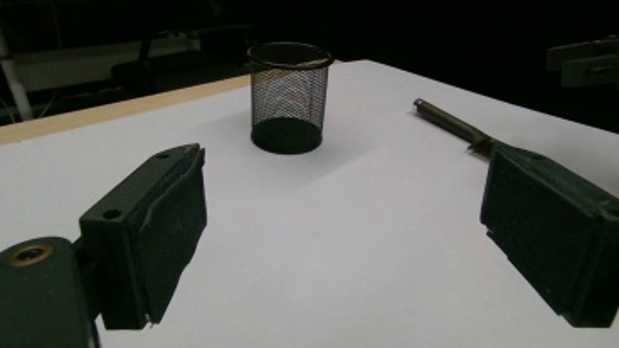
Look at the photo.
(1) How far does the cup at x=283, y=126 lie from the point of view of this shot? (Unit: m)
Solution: 0.381 m
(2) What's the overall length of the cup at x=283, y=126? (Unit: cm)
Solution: 12.8 cm
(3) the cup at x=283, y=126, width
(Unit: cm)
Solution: 7.5 cm
